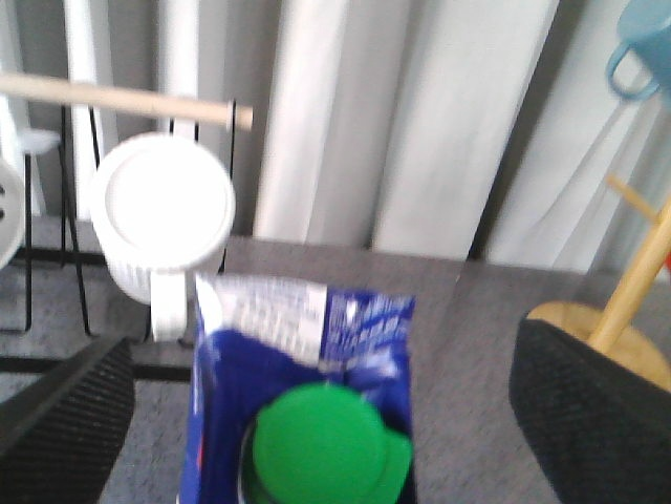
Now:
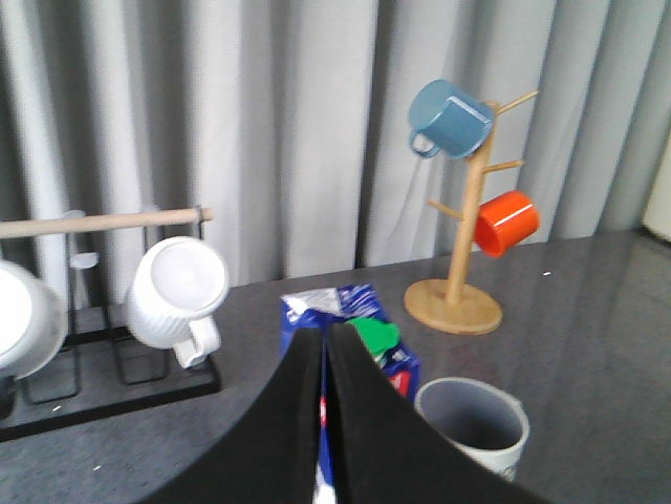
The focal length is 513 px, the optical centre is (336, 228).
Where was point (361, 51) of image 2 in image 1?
out of view
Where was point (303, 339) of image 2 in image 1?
on the gripper
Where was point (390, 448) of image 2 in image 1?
on the gripper
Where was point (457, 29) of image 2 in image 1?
out of view
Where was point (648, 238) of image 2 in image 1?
out of view
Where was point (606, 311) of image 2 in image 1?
out of view
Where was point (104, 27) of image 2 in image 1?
out of view
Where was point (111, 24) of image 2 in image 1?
out of view
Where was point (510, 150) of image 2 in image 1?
out of view
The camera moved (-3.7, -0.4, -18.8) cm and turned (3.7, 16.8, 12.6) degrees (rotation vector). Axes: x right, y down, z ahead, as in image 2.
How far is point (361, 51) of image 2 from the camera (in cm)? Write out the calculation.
Match in image 1: out of view, so can't triangulate
Depth ≈ 65.5 cm
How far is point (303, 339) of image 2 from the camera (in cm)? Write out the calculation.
Match in image 1: it moves with the camera, so can't triangulate
Depth ≈ 10.5 cm
